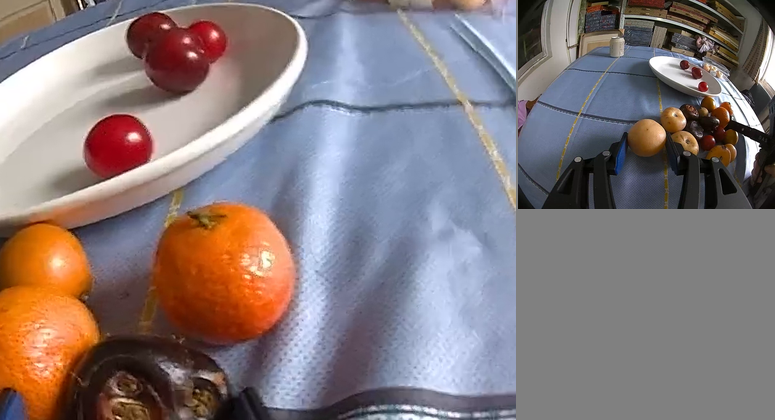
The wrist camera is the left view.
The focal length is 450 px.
The distance from the dark fruit at pixel (145,406) to the spot at pixel (0,35) is 146.1 centimetres.
Comparing the dark fruit at pixel (145,406) and the spot at pixel (490,337), the smaller distance from the camera belongs to the dark fruit at pixel (145,406).
Comparing how far the spot at pixel (391,23) and the spot at pixel (13,63) are from the camera, the nearer is the spot at pixel (391,23).
The photo places the spot at pixel (198,66) at a depth of 25.6 centimetres.
As for the spot at pixel (308,253) and the spot at pixel (0,35), the farther away is the spot at pixel (0,35).
